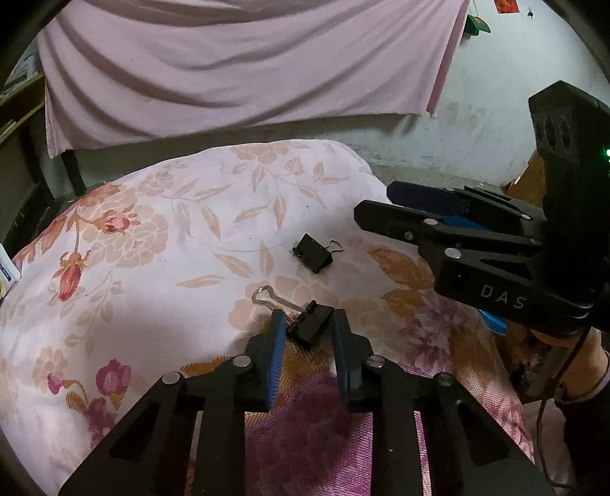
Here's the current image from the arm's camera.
[request] Determine whether the floral pink cloth at 160,244 is positioned at a distance of less than 10 inches from the camera. Return a boolean.
[reply] true
[request] The surface at 257,376 — depth in inches?
[reply] I'd estimate 2.9 inches.
[request] Looking at this photo, what's the depth of the surface at 429,341 in inches?
[reply] I'd say 4.6 inches.
[request] What's the distance to the surface at 465,95 from the camera position in inches?
[reply] Maybe 35.1 inches.
